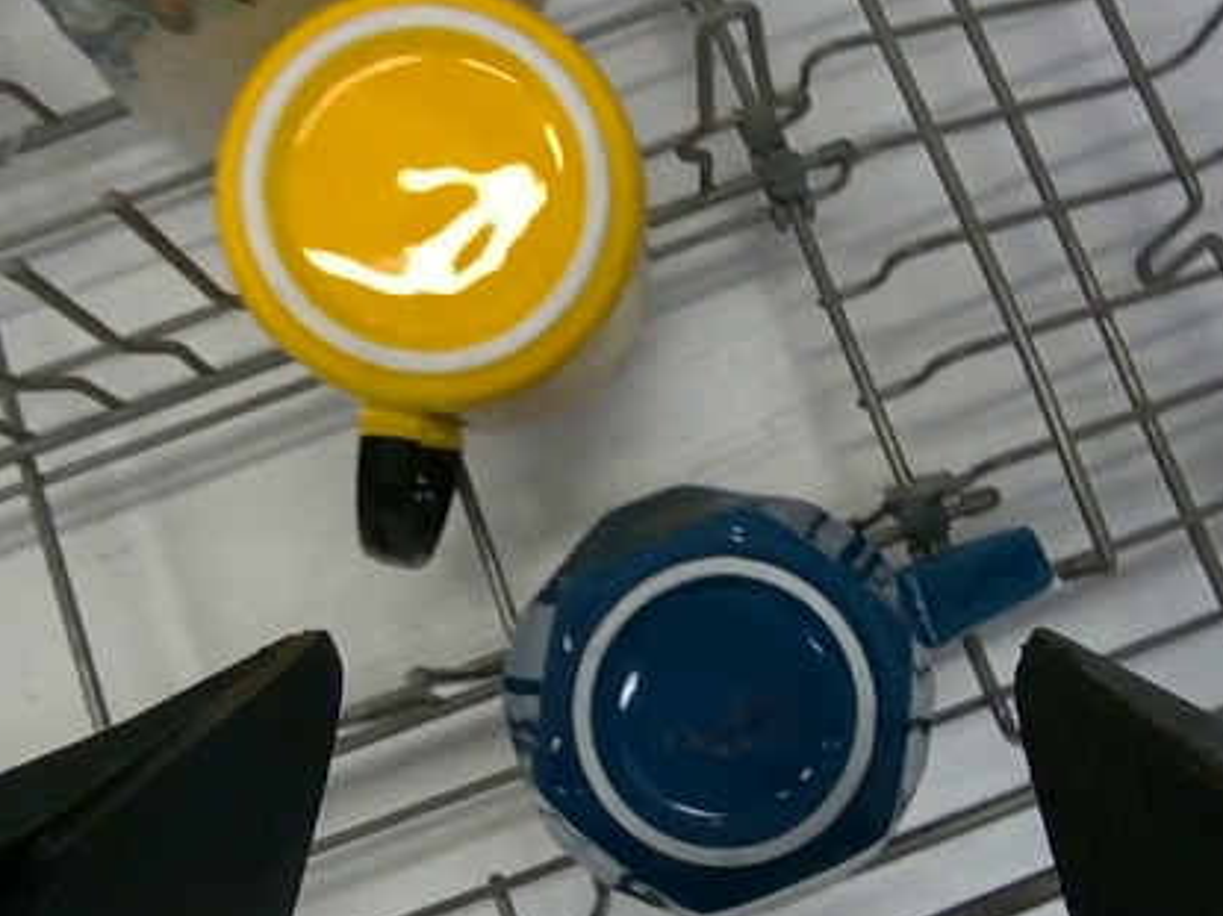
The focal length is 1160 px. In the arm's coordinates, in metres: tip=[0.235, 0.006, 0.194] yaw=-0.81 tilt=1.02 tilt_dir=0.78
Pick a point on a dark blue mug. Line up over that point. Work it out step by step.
Dark blue mug: at (732, 734)
Spot straight below the gripper: (677, 644)
Error right in the picture ≈ 0.008 m
Error up in the picture ≈ -0.013 m
Picture right, in the arm's axes = (cos(yaw), sin(yaw)) = (cos(-0.81), sin(-0.81)) = (0.689, -0.724)
Picture up, in the arm's axes = (-sin(yaw), cos(yaw)) = (0.724, 0.689)
Move = error right × picture right + error up × picture up = 0.008 × (0.689, -0.724) + (-0.013) × (0.724, 0.689) = (-0.004, -0.015) m
Goal = tip + move = (0.235, 0.006) + (-0.004, -0.015) = (0.231, -0.009) m
Length of the move = √((-0.004)² + (-0.015)²) = 0.016 m
Lined up before the move (within 0.02 m)? 0.016 < 0.02, so yes
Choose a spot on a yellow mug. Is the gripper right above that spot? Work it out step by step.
Yellow mug: at (431, 175)
Spot straight below the gripper: (677, 644)
Error right in the picture ≈ -0.047 m
Error up in the picture ≈ 0.088 m
Picture right, in the arm's axes = (cos(yaw), sin(yaw)) = (cos(-0.81), sin(-0.81)) = (0.689, -0.724)
Picture up, in the arm's axes = (-sin(yaw), cos(yaw)) = (0.724, 0.689)
Move = error right × picture right + error up × picture up = -0.047 × (0.689, -0.724) + 0.088 × (0.724, 0.689) = (0.031, 0.095) m
Goal = tip + move = (0.235, 0.006) + (0.031, 0.095) = (0.266, 0.101) m
Length of the move = √(0.031² + 0.095²) = 0.100 m
Lined up (within 0.02 m)? 0.100 ≥ 0.02, so no
